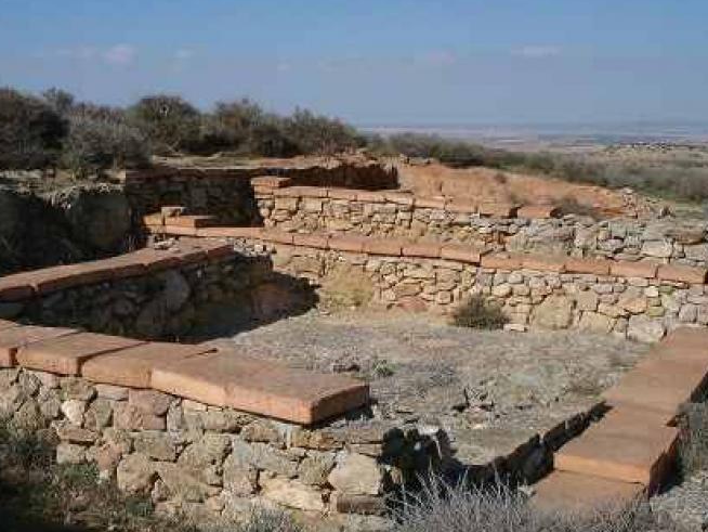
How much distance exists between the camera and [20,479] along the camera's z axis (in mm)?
4706

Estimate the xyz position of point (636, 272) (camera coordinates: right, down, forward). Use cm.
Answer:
(297, 7, 921)

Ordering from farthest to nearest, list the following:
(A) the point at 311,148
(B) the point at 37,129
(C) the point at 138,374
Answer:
(A) the point at 311,148 > (B) the point at 37,129 > (C) the point at 138,374

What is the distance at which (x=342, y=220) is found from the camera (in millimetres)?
12447

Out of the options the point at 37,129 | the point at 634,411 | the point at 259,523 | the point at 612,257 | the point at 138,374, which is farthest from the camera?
the point at 37,129

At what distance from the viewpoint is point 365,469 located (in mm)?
4051

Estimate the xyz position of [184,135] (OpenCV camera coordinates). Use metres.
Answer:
(-3.44, -2.64, 17.63)

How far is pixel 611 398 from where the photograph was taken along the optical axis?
6410 millimetres

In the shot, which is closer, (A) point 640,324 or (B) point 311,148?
(A) point 640,324

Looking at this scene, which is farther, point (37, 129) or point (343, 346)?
point (37, 129)

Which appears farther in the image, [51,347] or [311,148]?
[311,148]

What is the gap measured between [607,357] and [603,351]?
0.20m

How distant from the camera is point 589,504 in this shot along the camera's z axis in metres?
4.51

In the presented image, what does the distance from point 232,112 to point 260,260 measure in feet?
30.4

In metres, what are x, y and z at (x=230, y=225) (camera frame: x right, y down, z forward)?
(-1.95, -0.63, 13.61)

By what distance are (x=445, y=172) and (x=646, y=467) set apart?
1526cm

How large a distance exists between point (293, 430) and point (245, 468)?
366 millimetres

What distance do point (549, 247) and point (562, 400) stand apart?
13.6ft

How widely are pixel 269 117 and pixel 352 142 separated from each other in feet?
8.10

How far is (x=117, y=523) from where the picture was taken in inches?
173

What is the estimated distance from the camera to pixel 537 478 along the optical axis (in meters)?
5.40

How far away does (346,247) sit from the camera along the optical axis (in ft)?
34.7

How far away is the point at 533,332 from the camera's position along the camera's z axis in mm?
9516
